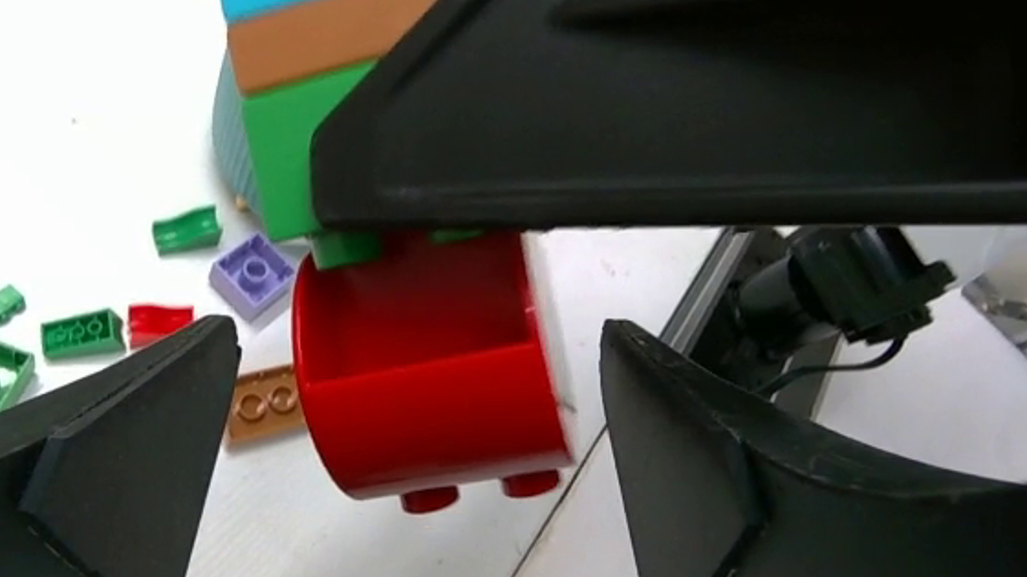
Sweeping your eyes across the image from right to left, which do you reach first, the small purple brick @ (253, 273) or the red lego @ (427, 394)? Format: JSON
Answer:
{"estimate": "the red lego"}
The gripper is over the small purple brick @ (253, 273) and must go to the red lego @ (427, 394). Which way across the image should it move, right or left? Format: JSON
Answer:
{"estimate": "right"}
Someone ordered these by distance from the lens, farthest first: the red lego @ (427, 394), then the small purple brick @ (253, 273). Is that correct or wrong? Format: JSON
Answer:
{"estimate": "wrong"}
